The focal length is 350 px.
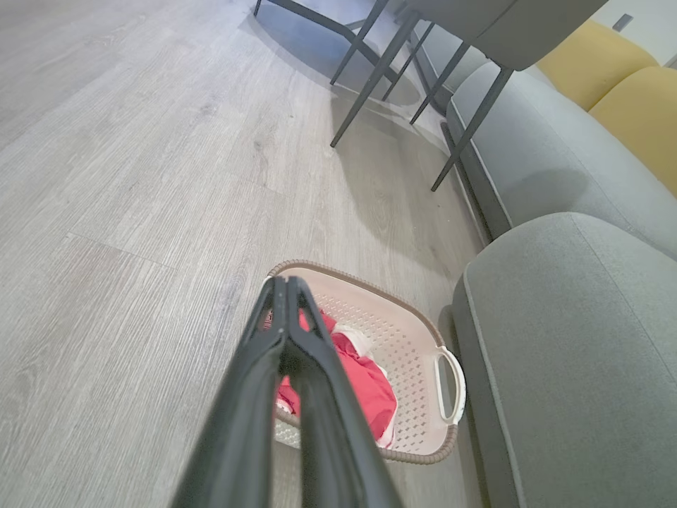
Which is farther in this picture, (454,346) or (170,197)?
(454,346)

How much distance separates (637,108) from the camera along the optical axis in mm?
1557

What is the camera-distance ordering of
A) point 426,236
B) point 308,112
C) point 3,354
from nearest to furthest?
point 3,354
point 426,236
point 308,112

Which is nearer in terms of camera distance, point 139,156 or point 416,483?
point 416,483

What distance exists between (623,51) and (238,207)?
6.760ft

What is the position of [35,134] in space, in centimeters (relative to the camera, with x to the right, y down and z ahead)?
(-59.3, -23.5, 58.5)

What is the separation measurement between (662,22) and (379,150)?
6.667ft

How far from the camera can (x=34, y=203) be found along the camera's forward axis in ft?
1.668

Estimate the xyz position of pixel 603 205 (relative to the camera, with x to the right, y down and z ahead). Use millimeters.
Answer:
(608, -113, 851)

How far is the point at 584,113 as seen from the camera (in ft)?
4.538

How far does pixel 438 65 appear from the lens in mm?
1814

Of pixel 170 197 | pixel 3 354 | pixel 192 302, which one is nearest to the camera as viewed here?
pixel 3 354

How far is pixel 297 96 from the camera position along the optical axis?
46.37 inches

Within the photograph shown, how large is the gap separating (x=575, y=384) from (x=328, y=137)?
893mm

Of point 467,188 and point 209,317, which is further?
point 467,188

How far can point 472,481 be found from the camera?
609mm

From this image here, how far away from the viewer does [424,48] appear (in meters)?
2.033

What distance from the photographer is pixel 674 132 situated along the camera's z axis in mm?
1392

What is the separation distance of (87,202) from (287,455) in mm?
534

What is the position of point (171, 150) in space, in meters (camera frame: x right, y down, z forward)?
(-0.381, -0.237, 0.733)

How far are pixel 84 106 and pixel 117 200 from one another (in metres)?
0.298

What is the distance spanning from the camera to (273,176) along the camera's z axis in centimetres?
84.6

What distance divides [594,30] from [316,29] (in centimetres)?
146.3
